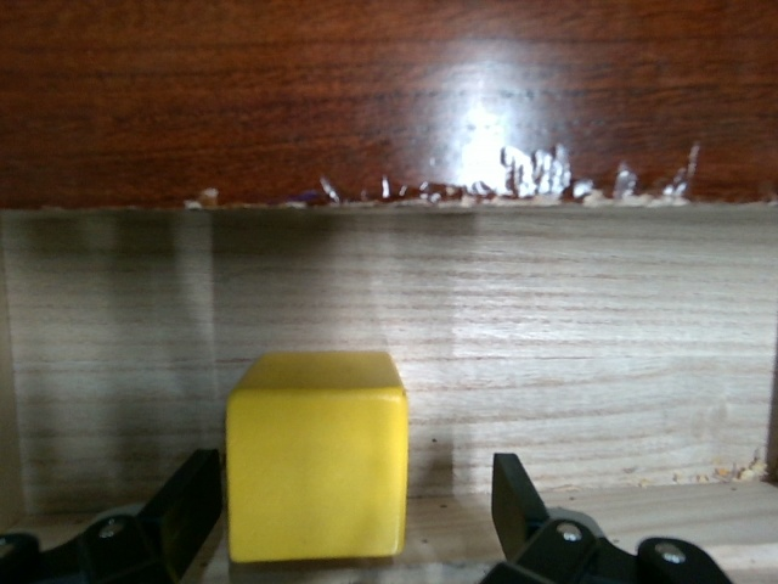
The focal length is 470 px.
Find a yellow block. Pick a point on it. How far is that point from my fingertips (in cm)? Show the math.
Where the fingertips would meet: pixel (361, 465), depth ≈ 16.4 cm
Yellow block: pixel (317, 420), depth ≈ 12.5 cm
Ahead = object depth - fingertip depth = 12.5 - 16.4 = -3.9 cm
Right of the fingertips ≈ -0.9 cm
Down from the fingertips ≈ -2.6 cm
Total distance = √(ahead² + right² + down²) = √((-3.9)² + (-0.9)² + (-2.6)²) = 4.8 cm
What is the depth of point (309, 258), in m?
0.171
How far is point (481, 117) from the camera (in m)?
0.088
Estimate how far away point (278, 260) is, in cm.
17.0
